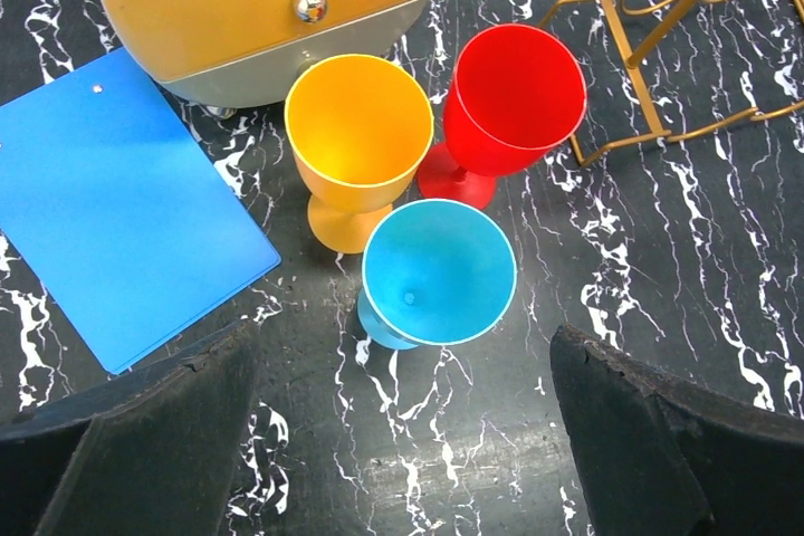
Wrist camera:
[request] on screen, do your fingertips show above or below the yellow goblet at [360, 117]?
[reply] The fingertips appear below the yellow goblet at [360, 117] in the picture.
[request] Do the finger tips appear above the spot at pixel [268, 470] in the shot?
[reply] Yes.
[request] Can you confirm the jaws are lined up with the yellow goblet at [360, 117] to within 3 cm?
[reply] no
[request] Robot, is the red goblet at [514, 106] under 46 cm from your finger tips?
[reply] yes
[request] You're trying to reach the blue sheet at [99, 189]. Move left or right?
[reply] That's left.
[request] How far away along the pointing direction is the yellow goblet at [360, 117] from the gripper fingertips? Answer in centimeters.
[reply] Still 21 cm.
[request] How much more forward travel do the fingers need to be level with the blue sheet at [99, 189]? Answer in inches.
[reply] The blue sheet at [99, 189]: 9 in.
